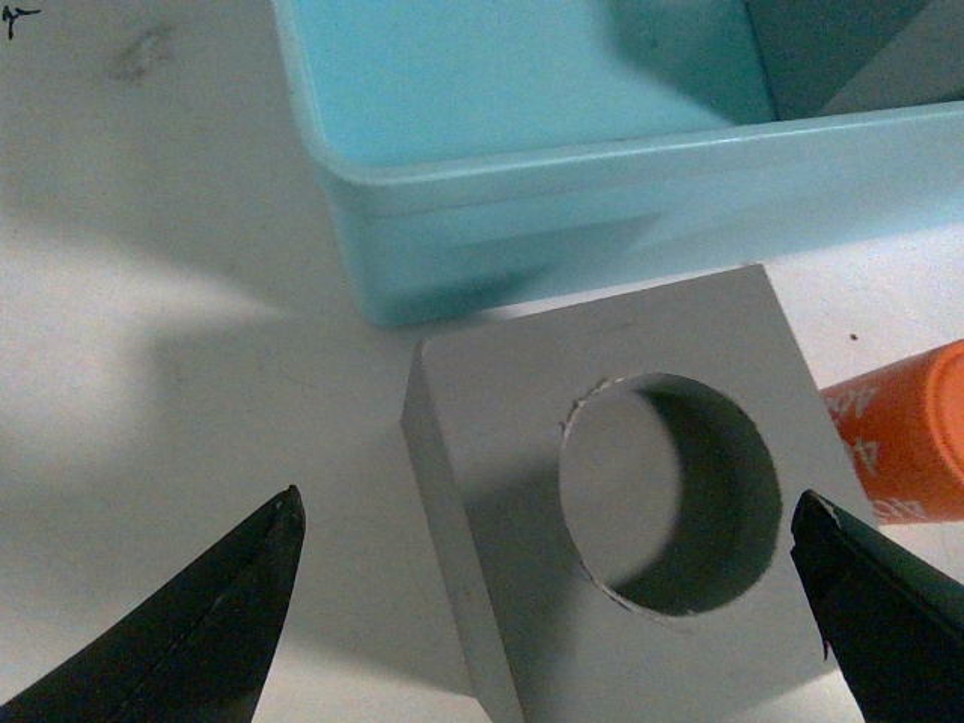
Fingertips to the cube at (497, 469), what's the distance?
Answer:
Approx. 1.7 cm
